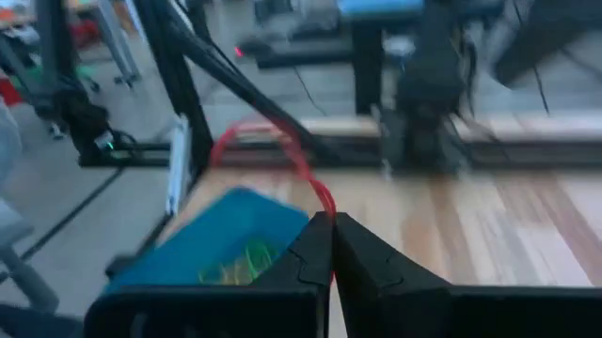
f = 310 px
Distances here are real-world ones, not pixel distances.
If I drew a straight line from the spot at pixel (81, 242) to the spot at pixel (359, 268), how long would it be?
194.4 cm.

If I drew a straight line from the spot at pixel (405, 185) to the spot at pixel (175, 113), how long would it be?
37.0 cm.

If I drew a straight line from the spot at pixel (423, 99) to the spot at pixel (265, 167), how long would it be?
27.0 cm.

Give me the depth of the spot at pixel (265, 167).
52.3 cm.

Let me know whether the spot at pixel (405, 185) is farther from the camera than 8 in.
Yes.

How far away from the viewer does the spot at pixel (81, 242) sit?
158.0 cm.

